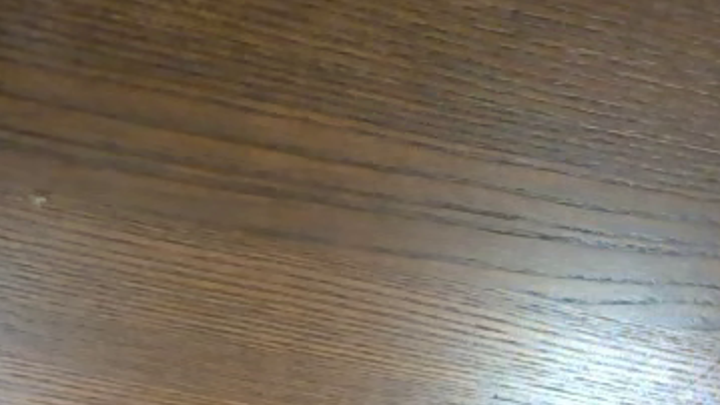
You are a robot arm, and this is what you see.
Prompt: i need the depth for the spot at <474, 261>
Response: 16.4 cm.

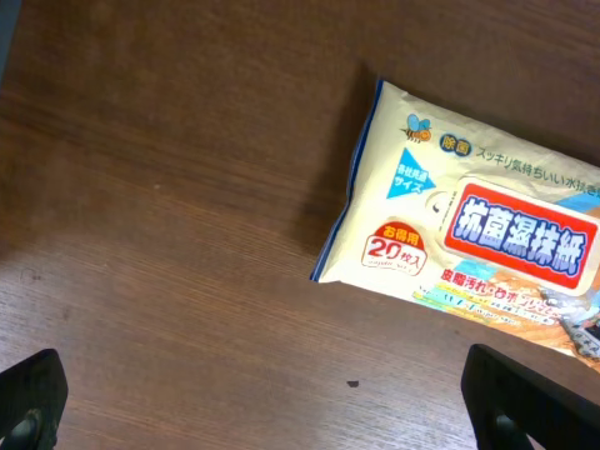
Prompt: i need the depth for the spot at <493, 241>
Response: 26.5 cm.

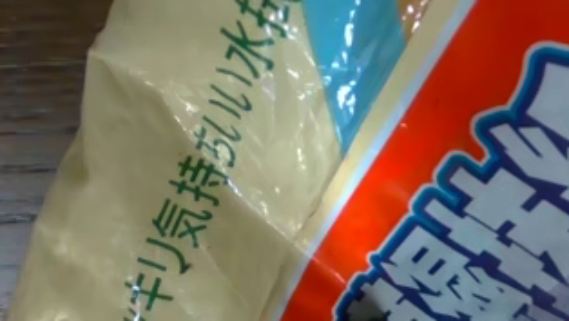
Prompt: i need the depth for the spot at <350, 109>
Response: 8.9 cm.

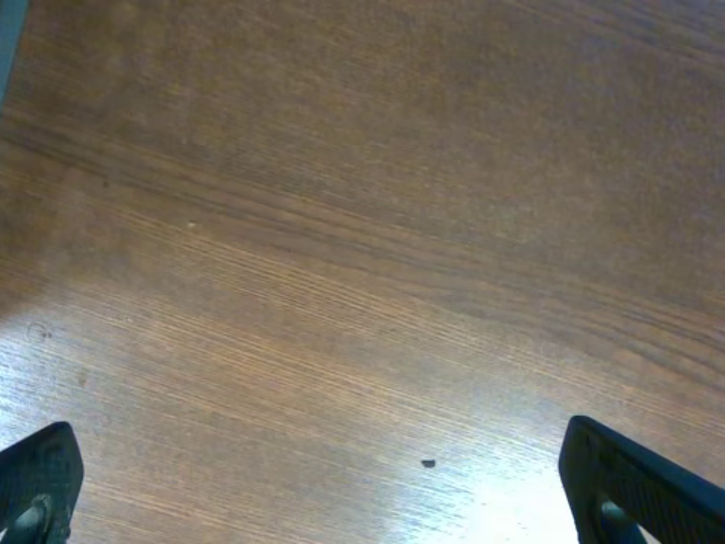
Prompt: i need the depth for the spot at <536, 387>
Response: 30.0 cm.

